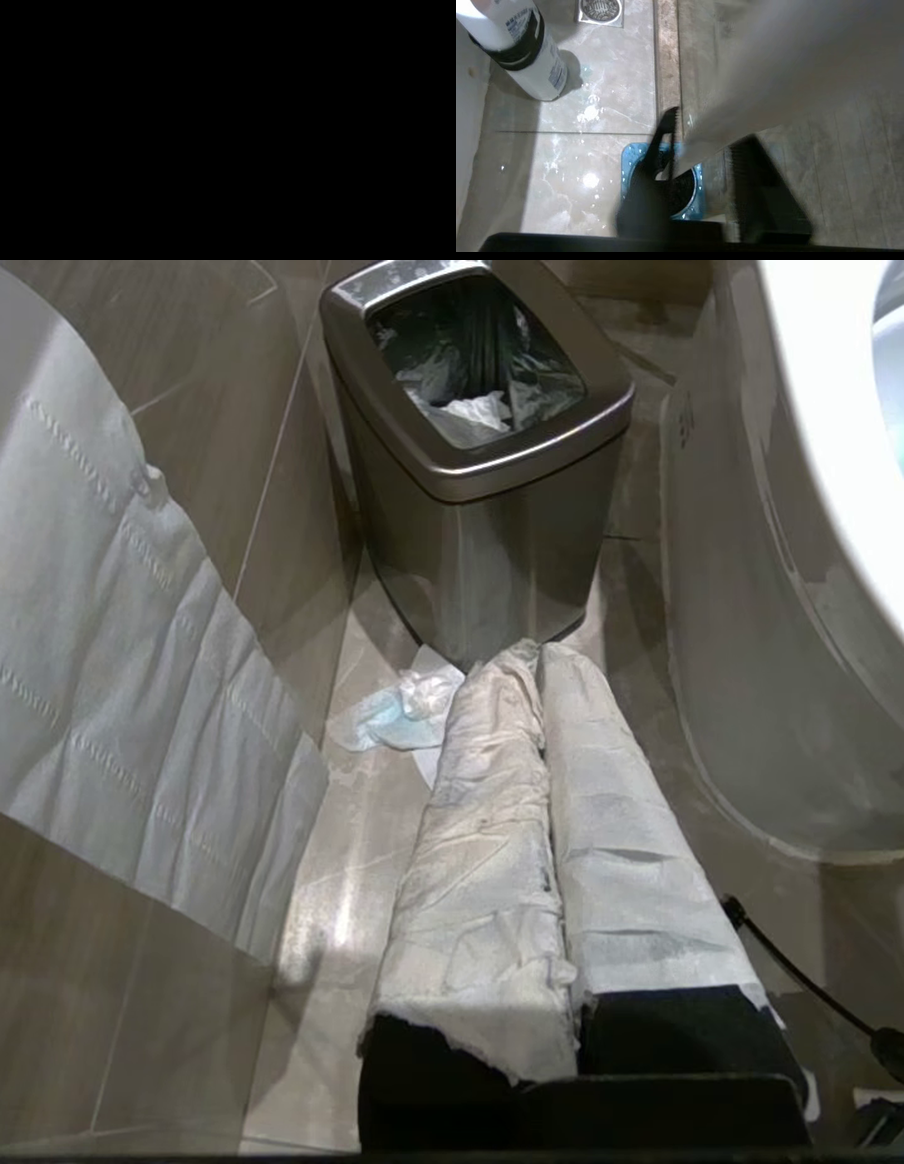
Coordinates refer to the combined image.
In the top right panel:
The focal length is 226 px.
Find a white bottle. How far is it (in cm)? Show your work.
Location: (523, 52)
Endpoints: (495, 61), (540, 13)
Span in the image = sqrt((540 - 495)^2 + (61 - 13)^2) = 66 px
True span ≈ 8.3 cm
Depth = focal length * true span / span in the image = 226 * 8.3 / 66 = 28.4 cm
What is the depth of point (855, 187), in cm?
54.0
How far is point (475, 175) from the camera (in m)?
0.367
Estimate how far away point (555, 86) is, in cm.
39.5
